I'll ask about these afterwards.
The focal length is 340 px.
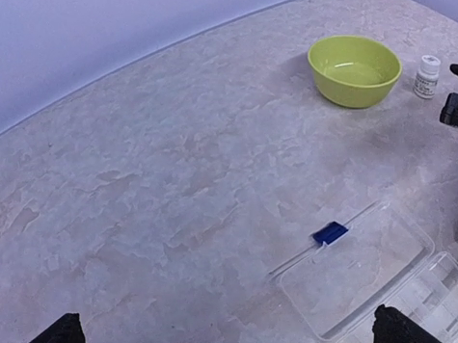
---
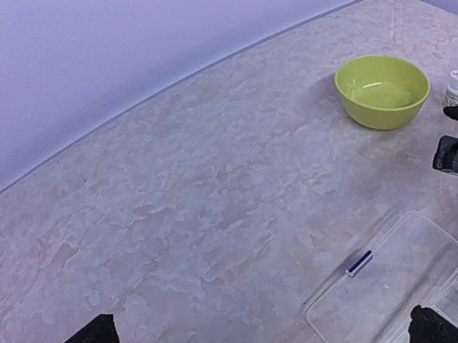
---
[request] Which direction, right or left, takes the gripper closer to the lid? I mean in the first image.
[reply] right
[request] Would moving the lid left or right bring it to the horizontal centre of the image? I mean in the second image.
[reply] left
